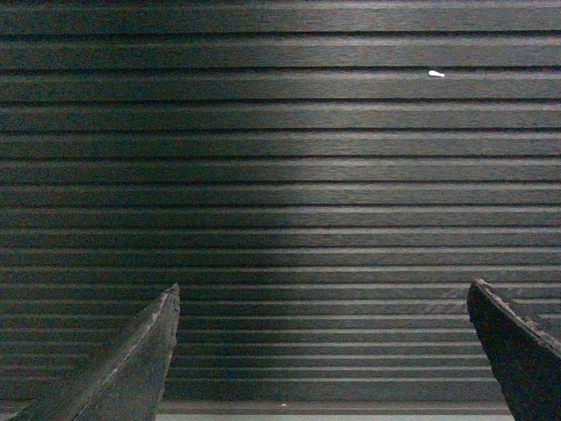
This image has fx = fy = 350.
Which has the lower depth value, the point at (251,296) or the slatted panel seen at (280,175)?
the slatted panel seen at (280,175)
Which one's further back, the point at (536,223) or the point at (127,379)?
the point at (536,223)
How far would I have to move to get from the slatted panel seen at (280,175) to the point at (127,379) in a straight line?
23 cm
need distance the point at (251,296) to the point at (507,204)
26 cm
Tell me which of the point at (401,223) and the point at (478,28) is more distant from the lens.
the point at (401,223)
